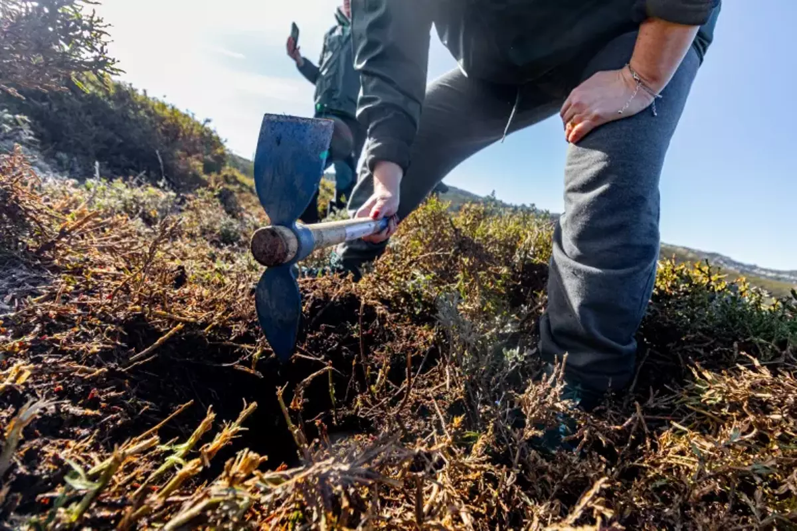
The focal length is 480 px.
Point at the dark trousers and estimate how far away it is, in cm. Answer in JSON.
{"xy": [339, 172], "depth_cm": 258.3}
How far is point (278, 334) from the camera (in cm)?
80.7
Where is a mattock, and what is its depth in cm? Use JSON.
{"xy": [283, 207], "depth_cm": 80.1}
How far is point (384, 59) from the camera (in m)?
1.11
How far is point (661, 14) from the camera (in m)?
0.78
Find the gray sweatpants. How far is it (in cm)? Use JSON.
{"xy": [590, 204], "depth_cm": 80.4}
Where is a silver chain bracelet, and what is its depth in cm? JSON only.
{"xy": [637, 91], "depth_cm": 82.1}
